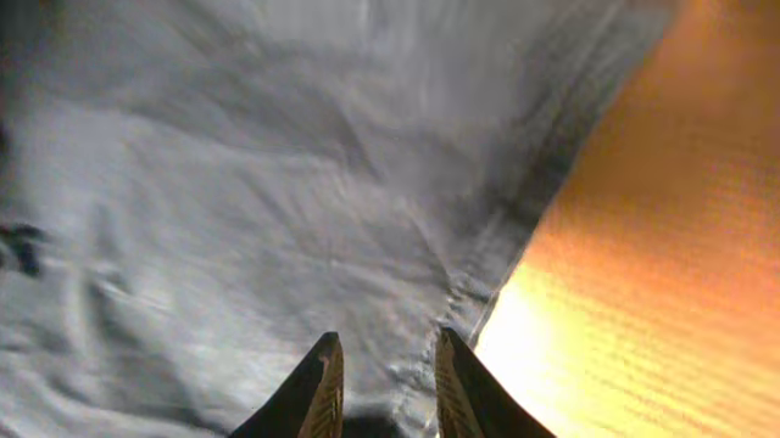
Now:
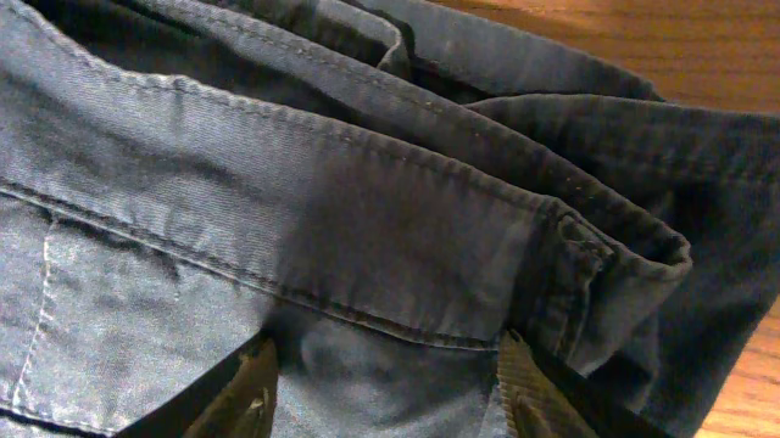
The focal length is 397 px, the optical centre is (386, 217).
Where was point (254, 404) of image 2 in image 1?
on the gripper
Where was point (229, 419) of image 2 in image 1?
on the gripper
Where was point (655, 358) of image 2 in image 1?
out of view
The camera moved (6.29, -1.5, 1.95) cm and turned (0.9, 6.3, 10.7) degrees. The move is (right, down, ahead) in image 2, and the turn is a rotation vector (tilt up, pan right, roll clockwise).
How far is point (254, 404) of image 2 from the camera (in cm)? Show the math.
In image 1: it moves with the camera, so can't triangulate
Depth ≈ 8.0 cm
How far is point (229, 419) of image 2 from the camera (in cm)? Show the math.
In image 1: it moves with the camera, so can't triangulate
Depth ≈ 6.9 cm
